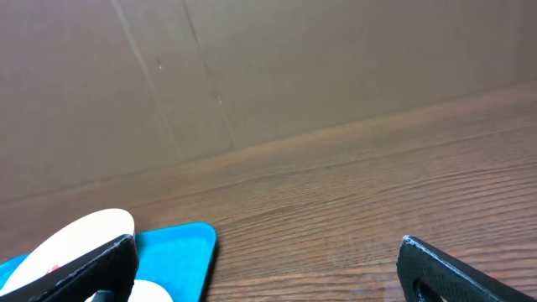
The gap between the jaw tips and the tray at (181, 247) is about 33.5 centimeters.
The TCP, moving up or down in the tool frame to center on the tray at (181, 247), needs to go 21.7 centimeters down.
